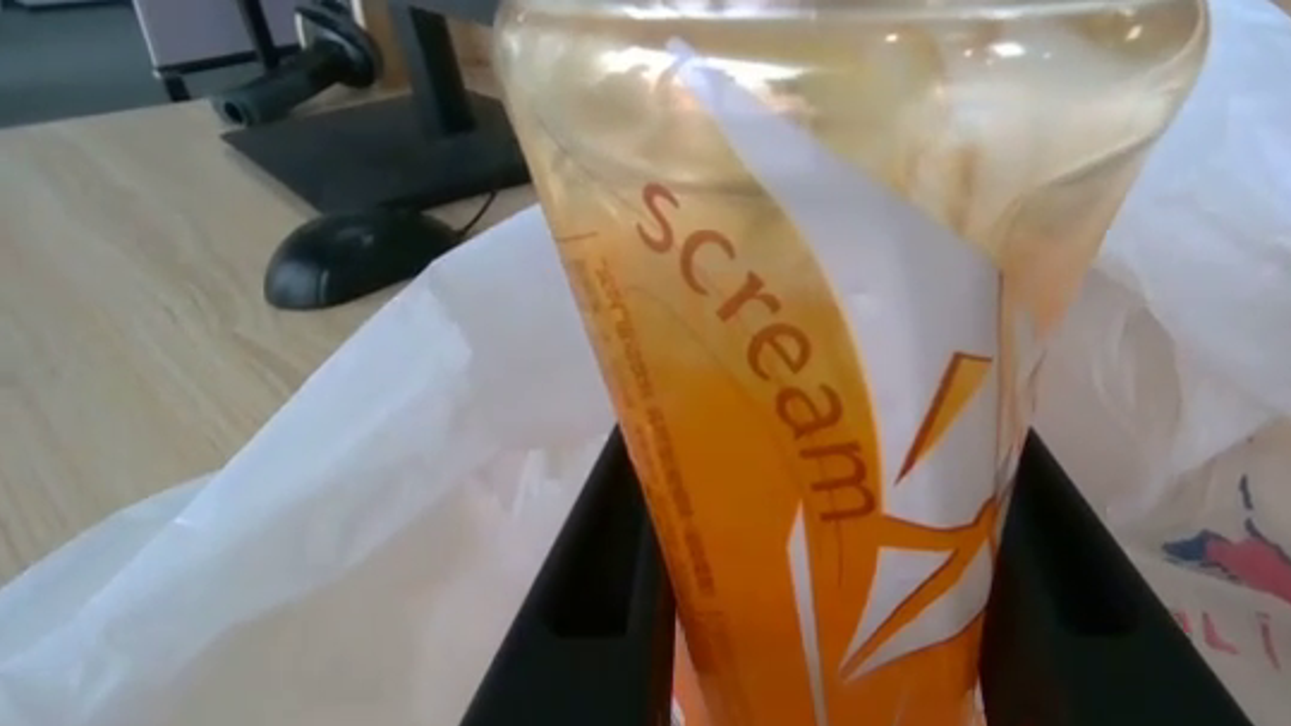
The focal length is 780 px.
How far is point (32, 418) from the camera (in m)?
0.275
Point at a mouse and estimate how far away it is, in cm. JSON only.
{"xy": [365, 250], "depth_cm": 35.5}
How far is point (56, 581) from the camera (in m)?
0.211
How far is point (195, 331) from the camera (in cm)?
32.5
